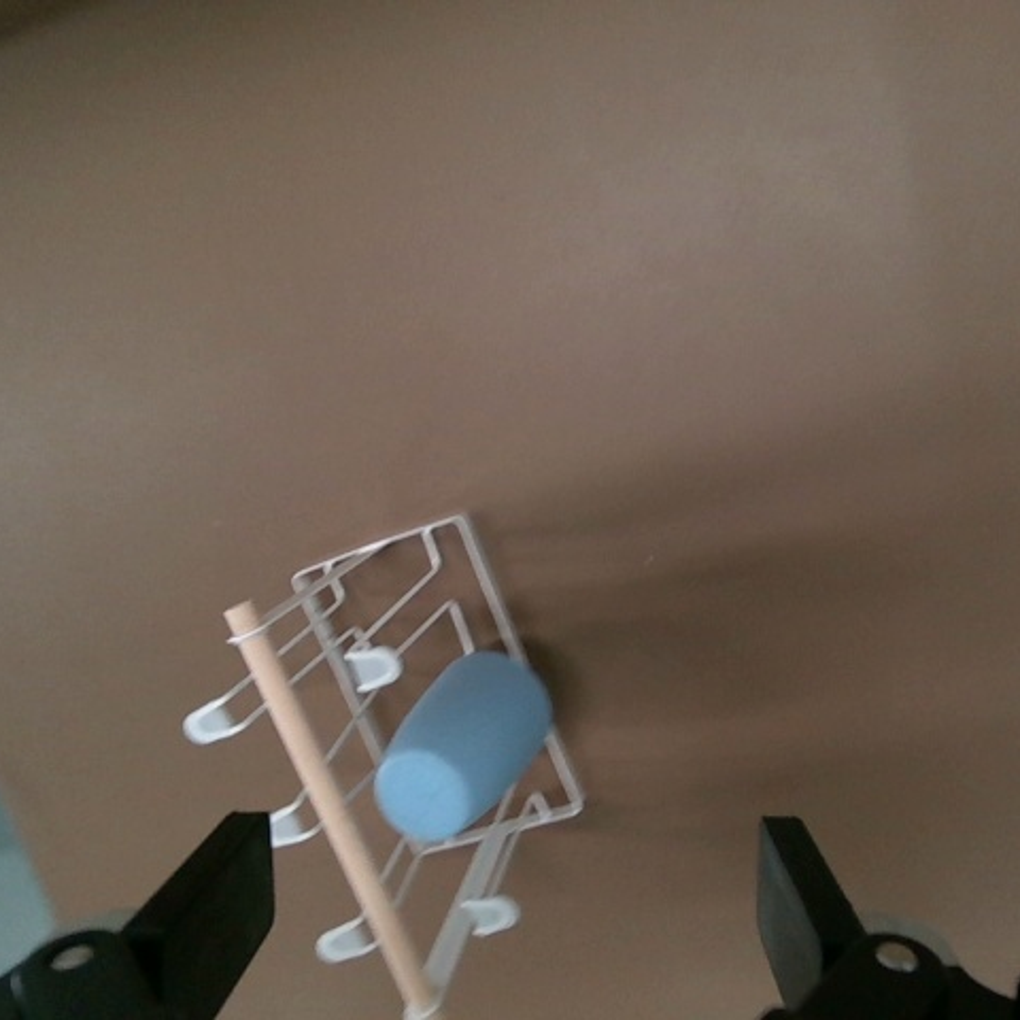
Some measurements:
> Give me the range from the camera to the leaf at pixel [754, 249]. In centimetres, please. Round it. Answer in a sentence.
I'd need a view that shows the leaf, and this one doesn't.
> Can you tell how far the pale wooden dowel at pixel [330, 817] is from the camera (centimetres)? Round it. Tell me briefly.
Somewhere near 41cm.
